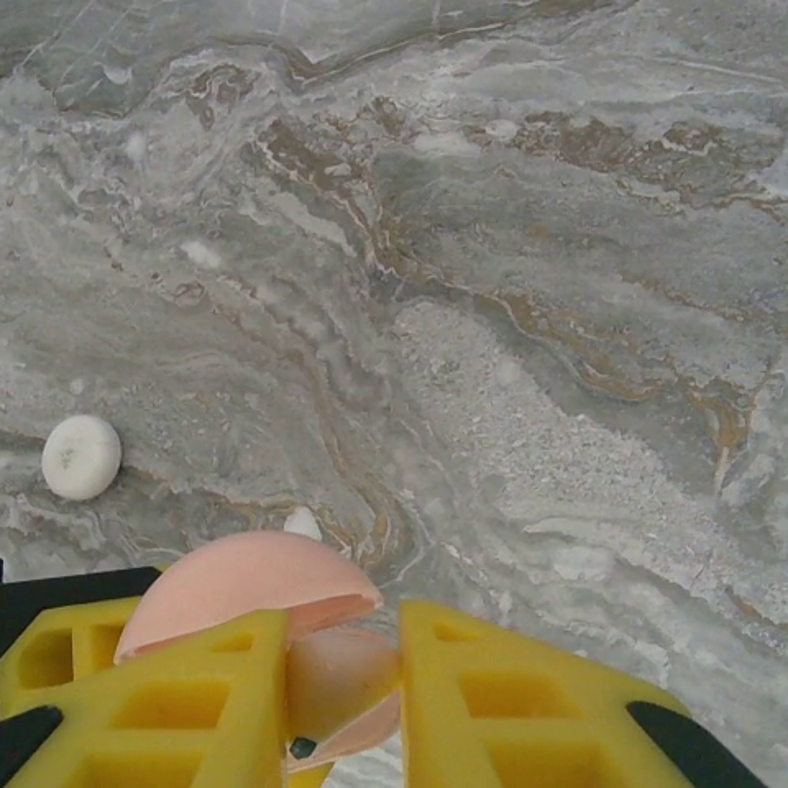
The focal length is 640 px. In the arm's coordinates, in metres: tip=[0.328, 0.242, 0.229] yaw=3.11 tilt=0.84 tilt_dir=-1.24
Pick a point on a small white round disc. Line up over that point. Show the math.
Small white round disc: at (81, 450)
Going straight down, the gripper lands at: (344, 637)
Offset right in the image ≈ -0.229 m
Offset up in the image ≈ 0.093 m
Image right, in the arm's axes = (cos(yaw), sin(yaw)) = (cos(3.11), sin(3.11)) = (-1.000, 0.032)
Image up, in the arm's axes = (-sin(yaw), cos(yaw)) = (-0.032, -1.000)
Move = offset right × image right + offset up × image up = -0.229 × (-1.000, 0.032) + 0.093 × (-0.032, -1.000) = (0.226, -0.100) m
Target = tip + move = (0.328, 0.242) + (0.226, -0.100) = (0.554, 0.142) m
Length of the move = √(0.226² + (-0.100)²) = 0.247 m
Lined up before moving (within 0.02 m)? 0.247 ≥ 0.02, so no
